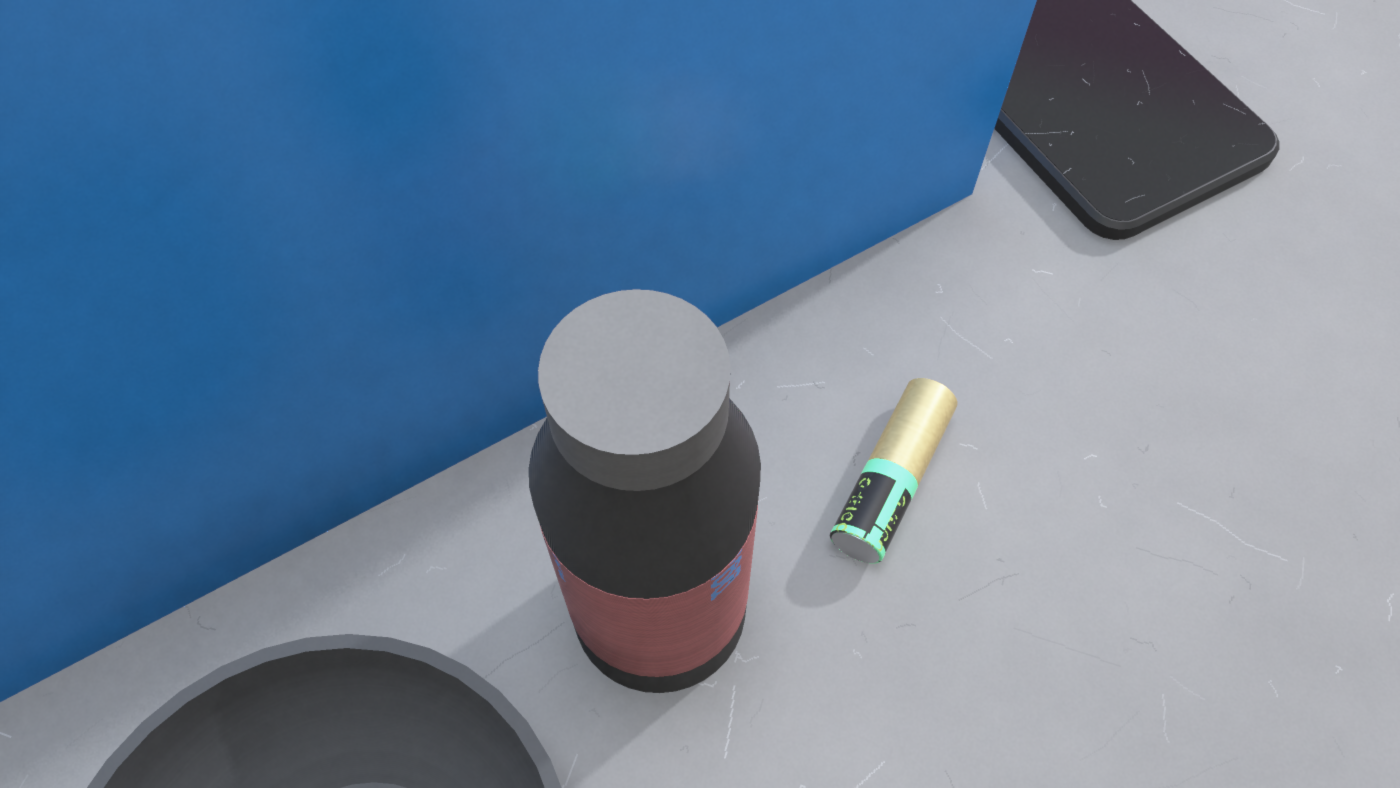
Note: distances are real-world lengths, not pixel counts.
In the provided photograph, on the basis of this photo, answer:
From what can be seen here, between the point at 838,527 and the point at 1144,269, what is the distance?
5.14 inches

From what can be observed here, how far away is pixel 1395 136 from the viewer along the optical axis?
0.345 metres

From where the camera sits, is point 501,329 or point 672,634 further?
point 501,329

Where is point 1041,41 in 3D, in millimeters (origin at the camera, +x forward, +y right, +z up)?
(355, 112, 116)

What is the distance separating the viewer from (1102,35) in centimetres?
35.6

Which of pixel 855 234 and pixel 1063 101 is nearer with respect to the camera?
pixel 855 234

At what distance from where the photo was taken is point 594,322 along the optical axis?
0.567 ft

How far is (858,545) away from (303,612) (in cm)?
13.8

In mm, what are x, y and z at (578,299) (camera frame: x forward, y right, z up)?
(260, -29, 23)

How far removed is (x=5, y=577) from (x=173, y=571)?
0.037m

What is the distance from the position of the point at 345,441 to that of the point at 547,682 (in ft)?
0.245

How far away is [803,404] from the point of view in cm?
29.7

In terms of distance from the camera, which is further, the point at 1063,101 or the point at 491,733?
the point at 1063,101

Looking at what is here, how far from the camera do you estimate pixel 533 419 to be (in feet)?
0.959

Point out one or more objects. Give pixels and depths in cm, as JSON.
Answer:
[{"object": "battery", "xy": [894, 471], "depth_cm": 27.1}]

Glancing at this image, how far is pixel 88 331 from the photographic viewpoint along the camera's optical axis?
186 millimetres

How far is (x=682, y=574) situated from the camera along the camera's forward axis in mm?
191

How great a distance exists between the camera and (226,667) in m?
0.224
